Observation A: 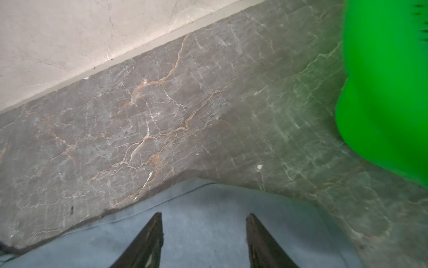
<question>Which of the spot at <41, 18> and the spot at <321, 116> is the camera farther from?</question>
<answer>the spot at <41, 18></answer>
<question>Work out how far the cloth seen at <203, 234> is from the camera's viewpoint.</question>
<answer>~132 millimetres</answer>
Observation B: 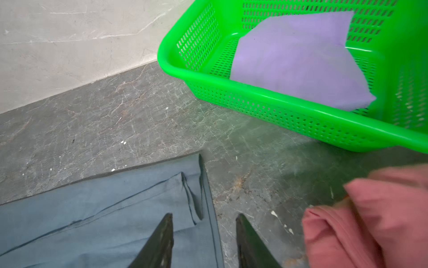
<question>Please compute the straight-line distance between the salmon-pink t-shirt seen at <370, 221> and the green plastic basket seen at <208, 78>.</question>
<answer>~192 millimetres</answer>
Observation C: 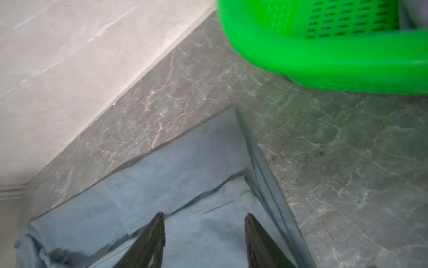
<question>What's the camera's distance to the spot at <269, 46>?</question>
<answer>~71 millimetres</answer>
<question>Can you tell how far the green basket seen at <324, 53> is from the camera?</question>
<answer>~59 millimetres</answer>
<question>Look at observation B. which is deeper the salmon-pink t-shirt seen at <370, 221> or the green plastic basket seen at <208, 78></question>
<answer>the green plastic basket</answer>
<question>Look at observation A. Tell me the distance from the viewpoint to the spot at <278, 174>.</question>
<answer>~124 millimetres</answer>
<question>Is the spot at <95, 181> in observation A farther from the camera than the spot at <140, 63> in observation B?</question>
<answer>no</answer>
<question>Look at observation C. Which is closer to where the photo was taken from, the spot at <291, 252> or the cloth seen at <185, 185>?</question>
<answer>the spot at <291, 252></answer>
